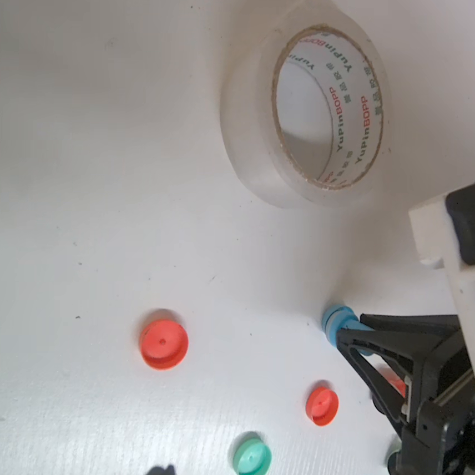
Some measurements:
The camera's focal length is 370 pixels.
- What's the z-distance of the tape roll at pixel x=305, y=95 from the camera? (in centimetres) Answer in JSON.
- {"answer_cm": 24.8}
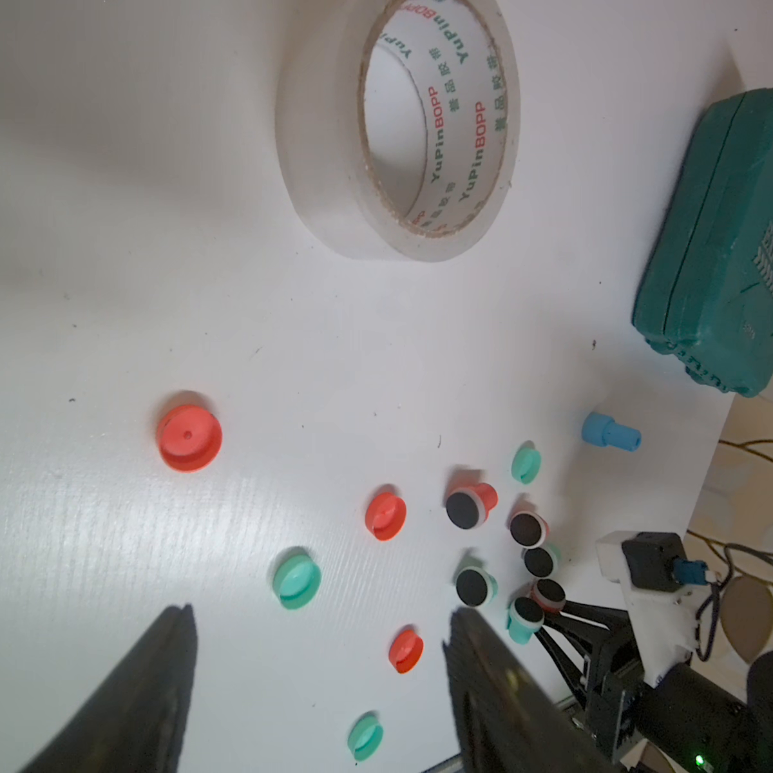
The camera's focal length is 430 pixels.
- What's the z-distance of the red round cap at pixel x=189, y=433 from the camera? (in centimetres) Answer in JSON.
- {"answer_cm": 18.3}
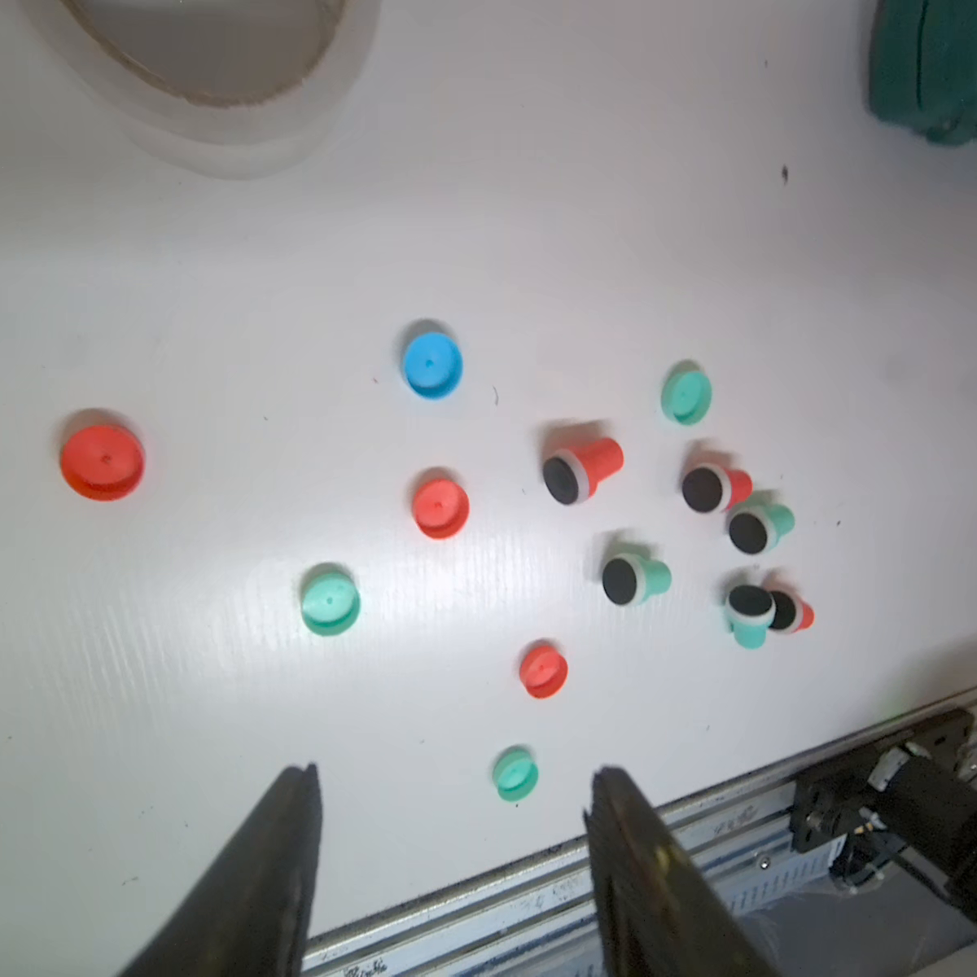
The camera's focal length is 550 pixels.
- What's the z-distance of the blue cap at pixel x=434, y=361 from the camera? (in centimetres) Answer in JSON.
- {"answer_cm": 23.5}
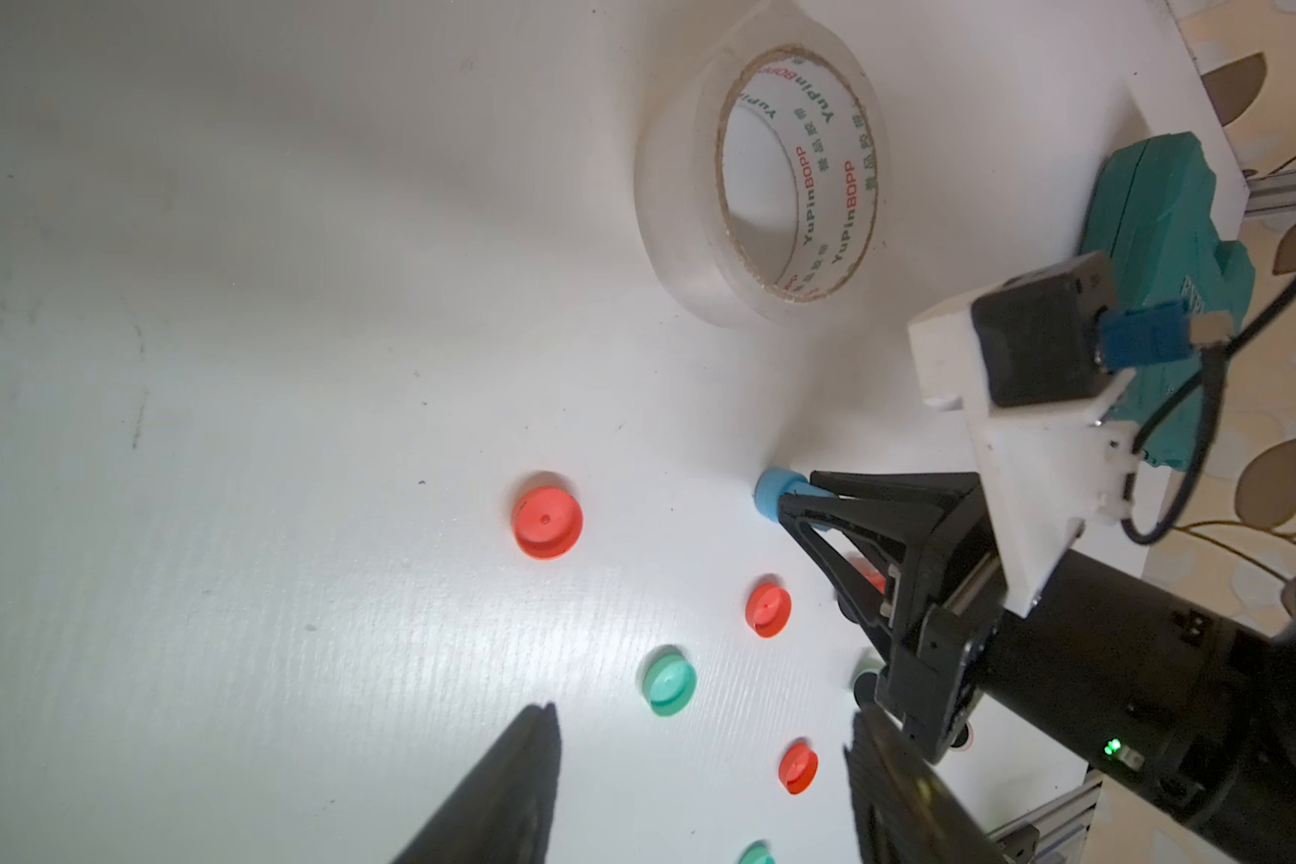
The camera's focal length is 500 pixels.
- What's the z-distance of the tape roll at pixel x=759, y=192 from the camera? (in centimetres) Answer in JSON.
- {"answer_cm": 22.7}
